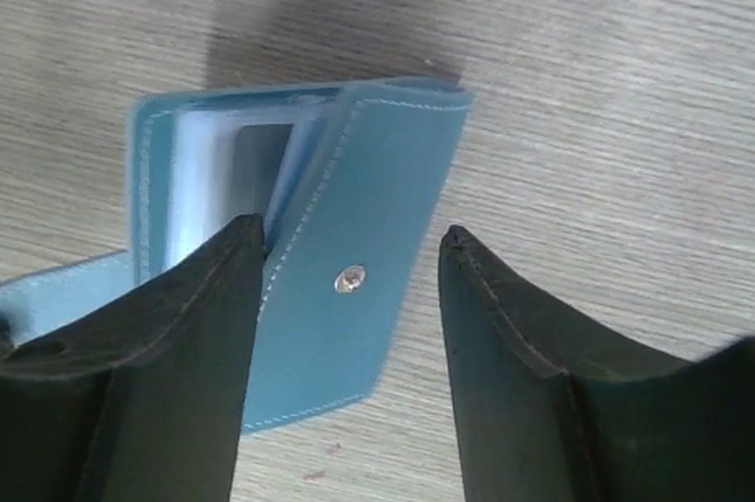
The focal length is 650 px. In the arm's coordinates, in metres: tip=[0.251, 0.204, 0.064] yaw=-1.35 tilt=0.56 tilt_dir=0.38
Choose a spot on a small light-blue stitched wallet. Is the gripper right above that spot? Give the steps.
Small light-blue stitched wallet: at (342, 164)
Spot straight below the gripper: (348, 237)
Offset right in the image ~ -0.001 m
Offset up in the image ~ 0.019 m
Image right, in the arm's axes = (cos(yaw), sin(yaw)) = (cos(-1.35), sin(-1.35)) = (0.219, -0.976)
Image up, in the arm's axes = (-sin(yaw), cos(yaw)) = (0.976, 0.219)
Move = offset right * image right + offset up * image up = -0.001 * (0.219, -0.976) + 0.019 * (0.976, 0.219) = (0.018, 0.005) m
Target = tip + move = (0.251, 0.204) + (0.018, 0.005) = (0.269, 0.209) m
Distance to move = sqrt(0.018**2 + 0.005**2) = 0.019 m
Lined up (within 0.02 m)? 0.019 < 0.02, so yes
